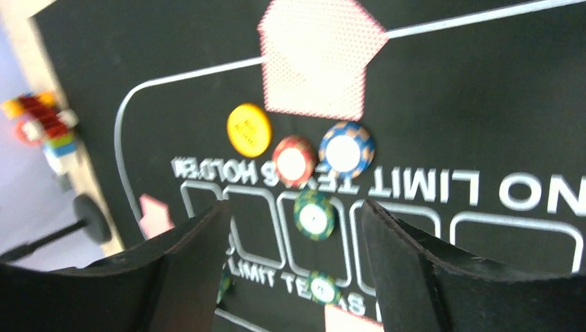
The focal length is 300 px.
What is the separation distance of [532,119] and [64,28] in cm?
54.1

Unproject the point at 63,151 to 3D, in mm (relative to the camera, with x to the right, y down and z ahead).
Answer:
(-394, -32, 497)

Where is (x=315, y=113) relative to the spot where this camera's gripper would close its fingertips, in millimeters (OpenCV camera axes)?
(16, -72, 96)

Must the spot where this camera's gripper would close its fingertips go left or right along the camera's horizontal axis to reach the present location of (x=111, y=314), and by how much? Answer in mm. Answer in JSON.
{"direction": "left", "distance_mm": 32}

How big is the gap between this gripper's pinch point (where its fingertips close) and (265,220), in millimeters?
181

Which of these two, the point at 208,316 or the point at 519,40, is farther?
the point at 519,40

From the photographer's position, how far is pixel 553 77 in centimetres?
15.8

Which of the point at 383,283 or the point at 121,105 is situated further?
the point at 121,105

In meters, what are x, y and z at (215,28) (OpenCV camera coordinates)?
(-0.074, -0.127, 0.268)

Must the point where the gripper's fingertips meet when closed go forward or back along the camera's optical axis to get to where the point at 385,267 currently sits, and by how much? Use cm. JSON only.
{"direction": "back", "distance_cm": 4.2}

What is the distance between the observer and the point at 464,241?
0.22 meters

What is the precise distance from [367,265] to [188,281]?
212 mm

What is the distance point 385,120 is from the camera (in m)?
0.21

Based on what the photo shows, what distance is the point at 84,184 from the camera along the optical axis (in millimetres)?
571

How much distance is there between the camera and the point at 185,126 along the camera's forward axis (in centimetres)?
34.1

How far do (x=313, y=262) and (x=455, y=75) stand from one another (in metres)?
0.21

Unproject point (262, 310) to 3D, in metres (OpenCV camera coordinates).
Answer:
(-0.047, 0.185, 0.393)

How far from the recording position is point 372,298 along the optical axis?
0.925ft

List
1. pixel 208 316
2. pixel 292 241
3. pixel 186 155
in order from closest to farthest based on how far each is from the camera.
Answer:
pixel 208 316 < pixel 292 241 < pixel 186 155

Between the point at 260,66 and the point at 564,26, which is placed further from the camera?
the point at 260,66

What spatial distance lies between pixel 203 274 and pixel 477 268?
0.08 metres

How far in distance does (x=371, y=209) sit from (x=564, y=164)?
5.04 inches

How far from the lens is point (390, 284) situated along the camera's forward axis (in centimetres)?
10.1

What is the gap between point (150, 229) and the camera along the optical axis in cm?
48.5

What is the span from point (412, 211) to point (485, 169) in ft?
0.19

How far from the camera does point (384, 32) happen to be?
194 mm

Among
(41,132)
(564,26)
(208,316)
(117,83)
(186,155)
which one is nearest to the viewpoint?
(208,316)
